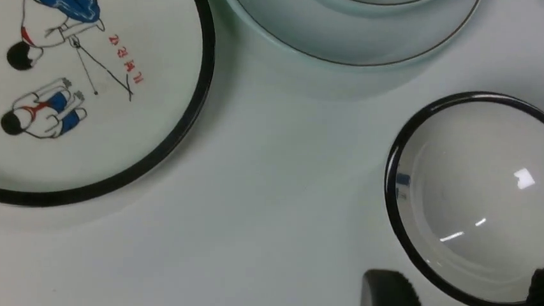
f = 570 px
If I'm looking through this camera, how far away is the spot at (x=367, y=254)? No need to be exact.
13in
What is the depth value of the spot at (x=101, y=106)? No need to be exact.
13in
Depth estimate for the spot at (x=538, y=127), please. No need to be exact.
13in
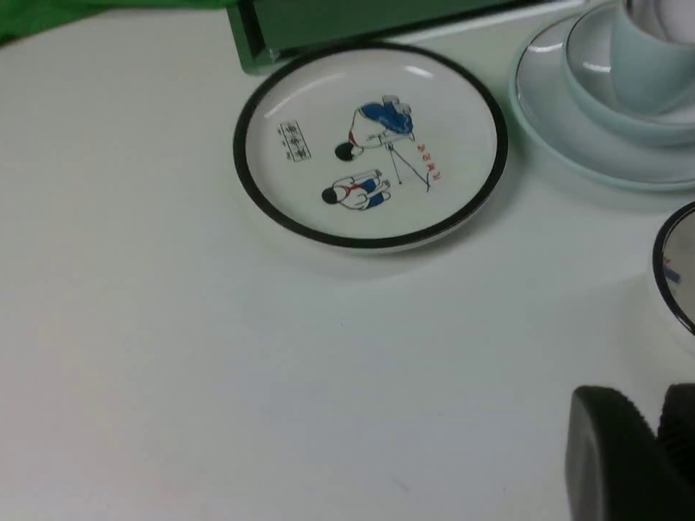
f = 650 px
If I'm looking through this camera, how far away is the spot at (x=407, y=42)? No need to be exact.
21in
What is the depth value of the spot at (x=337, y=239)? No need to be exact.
16in
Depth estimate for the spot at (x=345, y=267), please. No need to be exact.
17in
